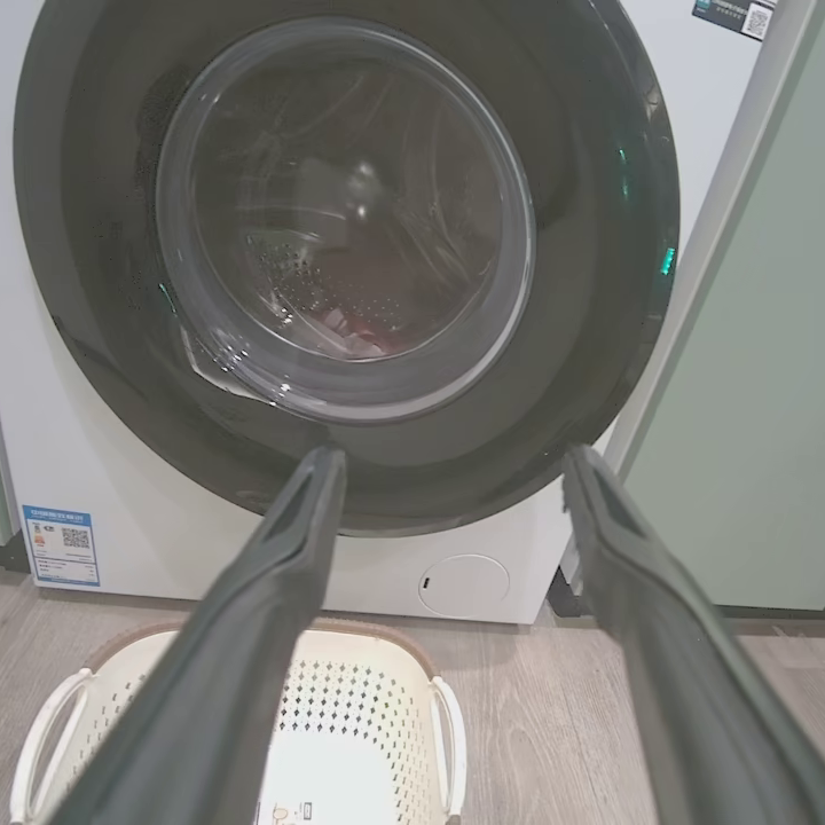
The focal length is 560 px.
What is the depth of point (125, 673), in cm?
46.5
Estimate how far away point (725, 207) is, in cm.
49.7
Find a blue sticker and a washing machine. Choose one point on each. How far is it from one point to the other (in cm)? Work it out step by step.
Blue sticker: pixel (57, 528), depth ≈ 58.8 cm
Washing machine: pixel (332, 204), depth ≈ 49.1 cm
Offset in the image plane ≈ 44.5 cm
Depth offset = 58.8 - 49.1 = 9.7 cm
Total distance = sqrt(offset in the image plane^2 + depth offset^2) = sqrt(44.5^2 + 9.7^2) = 45.5 cm
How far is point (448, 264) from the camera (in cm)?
51.5
